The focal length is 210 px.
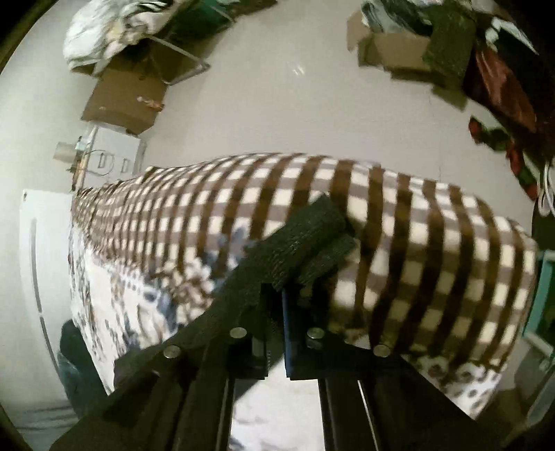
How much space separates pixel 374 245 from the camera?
10.1 cm

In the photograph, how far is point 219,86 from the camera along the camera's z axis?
801mm

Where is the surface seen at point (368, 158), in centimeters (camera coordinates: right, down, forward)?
(25.1, -20.6, 51.3)

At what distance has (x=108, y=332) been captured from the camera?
7.98 inches

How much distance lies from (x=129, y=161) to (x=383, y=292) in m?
1.368

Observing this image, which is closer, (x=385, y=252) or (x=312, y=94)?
(x=385, y=252)

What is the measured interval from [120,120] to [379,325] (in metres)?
1.563

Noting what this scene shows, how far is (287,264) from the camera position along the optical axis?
0.102 m

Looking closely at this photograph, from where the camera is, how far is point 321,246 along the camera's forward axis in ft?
0.338

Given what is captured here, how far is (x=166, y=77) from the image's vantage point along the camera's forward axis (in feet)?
3.311

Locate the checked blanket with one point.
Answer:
(416, 243)

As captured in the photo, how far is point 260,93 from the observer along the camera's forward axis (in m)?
0.695

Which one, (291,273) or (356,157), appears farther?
(356,157)

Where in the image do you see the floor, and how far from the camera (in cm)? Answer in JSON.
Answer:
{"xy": [277, 86], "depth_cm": 66.1}

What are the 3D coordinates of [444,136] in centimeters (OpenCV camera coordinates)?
(46.5, -27.3, 40.2)

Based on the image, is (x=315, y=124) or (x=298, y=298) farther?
(x=315, y=124)

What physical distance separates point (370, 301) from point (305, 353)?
52mm

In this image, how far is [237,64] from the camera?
76.6 cm

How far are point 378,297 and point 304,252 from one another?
1.81 inches
